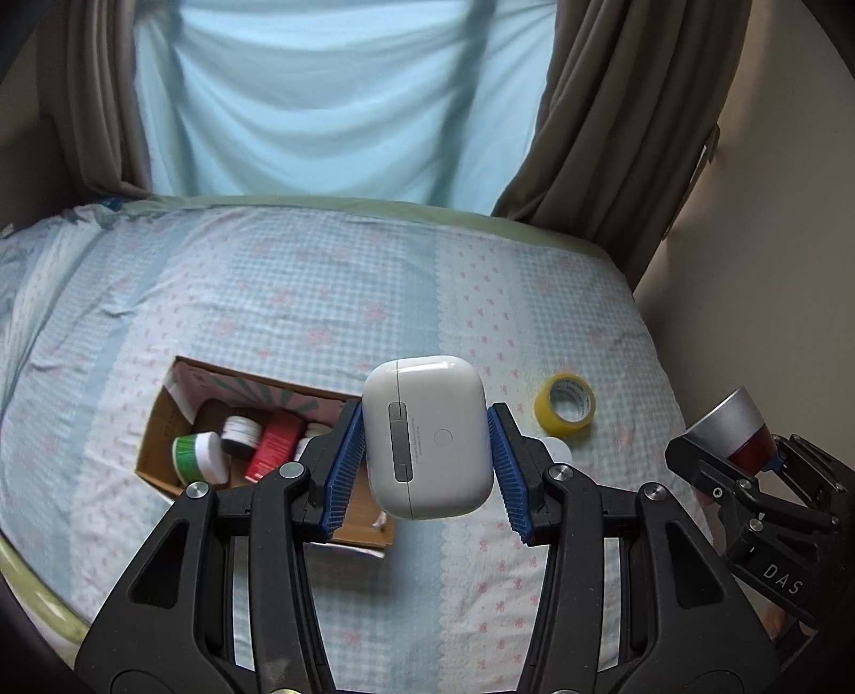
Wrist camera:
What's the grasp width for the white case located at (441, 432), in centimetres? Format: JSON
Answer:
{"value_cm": 4.1}
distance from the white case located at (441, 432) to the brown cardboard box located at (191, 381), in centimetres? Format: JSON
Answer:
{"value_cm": 42.5}
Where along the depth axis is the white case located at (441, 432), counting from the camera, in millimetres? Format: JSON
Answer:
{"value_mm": 100}
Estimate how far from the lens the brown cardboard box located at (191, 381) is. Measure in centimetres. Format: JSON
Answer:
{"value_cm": 36.2}
